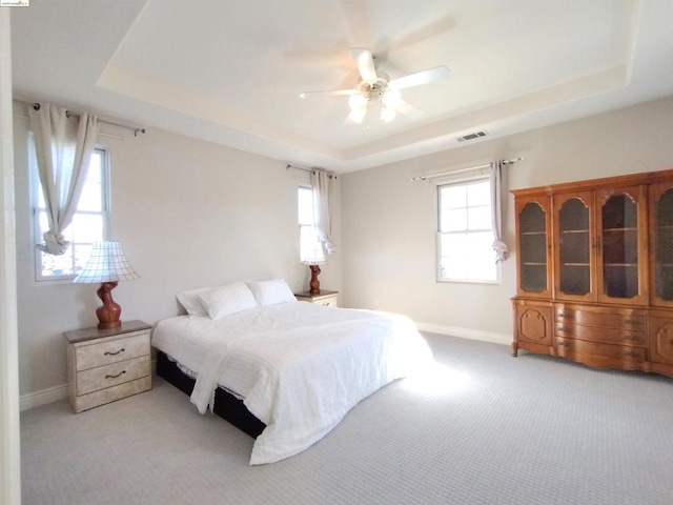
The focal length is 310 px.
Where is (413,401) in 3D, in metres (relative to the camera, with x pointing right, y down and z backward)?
(0.65, 1.25, -2.64)

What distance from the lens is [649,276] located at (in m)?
2.88

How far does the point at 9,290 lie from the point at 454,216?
458 centimetres

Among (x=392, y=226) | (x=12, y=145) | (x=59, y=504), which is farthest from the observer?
(x=392, y=226)

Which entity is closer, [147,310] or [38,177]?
[38,177]

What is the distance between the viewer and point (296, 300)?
4.28 m

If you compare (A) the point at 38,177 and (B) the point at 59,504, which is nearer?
(B) the point at 59,504

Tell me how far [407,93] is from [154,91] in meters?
2.40

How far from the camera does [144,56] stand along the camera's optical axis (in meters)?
2.50

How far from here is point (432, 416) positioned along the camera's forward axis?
7.91 feet

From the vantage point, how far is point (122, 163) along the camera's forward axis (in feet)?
10.4

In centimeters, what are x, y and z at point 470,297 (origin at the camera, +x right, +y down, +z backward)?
(183, 61, -429)

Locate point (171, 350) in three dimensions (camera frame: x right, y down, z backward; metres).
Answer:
(-1.51, 0.90, -2.90)

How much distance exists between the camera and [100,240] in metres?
3.10

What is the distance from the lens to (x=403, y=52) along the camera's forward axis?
8.34 ft

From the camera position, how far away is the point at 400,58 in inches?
103

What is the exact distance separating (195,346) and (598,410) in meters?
3.22

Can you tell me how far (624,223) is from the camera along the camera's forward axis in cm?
307

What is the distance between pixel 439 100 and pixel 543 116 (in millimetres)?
1135

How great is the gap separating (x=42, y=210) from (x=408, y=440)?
3532mm

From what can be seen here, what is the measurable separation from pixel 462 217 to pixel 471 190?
37 centimetres

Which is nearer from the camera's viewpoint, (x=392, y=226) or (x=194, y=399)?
(x=194, y=399)

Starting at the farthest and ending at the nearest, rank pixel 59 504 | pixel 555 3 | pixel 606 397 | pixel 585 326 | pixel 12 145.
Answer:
pixel 585 326 → pixel 606 397 → pixel 555 3 → pixel 59 504 → pixel 12 145
